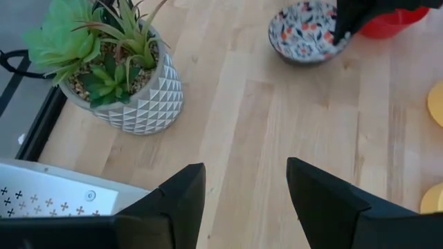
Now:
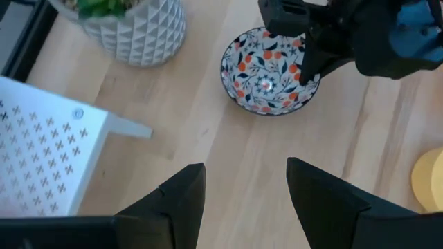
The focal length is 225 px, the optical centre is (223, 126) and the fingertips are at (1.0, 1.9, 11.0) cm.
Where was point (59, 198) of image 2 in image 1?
out of view
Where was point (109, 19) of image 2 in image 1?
[116, 105]
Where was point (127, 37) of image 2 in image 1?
[132, 116]
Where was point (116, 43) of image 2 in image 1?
[122, 121]
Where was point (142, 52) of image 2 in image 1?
[146, 124]
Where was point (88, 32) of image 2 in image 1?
[97, 115]
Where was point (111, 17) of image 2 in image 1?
[118, 103]
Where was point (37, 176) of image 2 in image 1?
out of view
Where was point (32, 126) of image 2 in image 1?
[48, 212]
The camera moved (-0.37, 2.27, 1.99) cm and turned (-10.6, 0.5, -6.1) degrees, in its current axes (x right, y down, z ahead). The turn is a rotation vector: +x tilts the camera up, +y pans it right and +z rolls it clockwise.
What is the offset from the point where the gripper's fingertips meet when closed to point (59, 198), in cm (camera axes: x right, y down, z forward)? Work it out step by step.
Match in image 1: out of view, so can't triangulate
Depth by eye ≈ 17.9 cm
Right of the camera ≈ -13.2 cm
Down from the camera ≈ 5.8 cm
Offset = (right, down, depth) - fingertips = (-13.2, 5.8, 17.9) - (1.0, 1.9, 11.0) = (-14.2, 3.9, 6.9) cm
Would the fingertips close on that exact spot? no
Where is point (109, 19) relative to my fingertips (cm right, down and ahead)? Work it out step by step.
Match in image 1: (116, 105)
Lens distortion: small, but the parallax is too slight for a reliable depth
Depth by eye ≈ 21.3 cm
Right of the camera ≈ -11.0 cm
Down from the camera ≈ -10.4 cm
Offset = (right, down, depth) - fingertips = (-11.0, -10.4, 21.3) - (1.0, 1.9, 11.0) = (-12.0, -12.3, 10.3) cm
Would the fingertips close on that exact spot? no
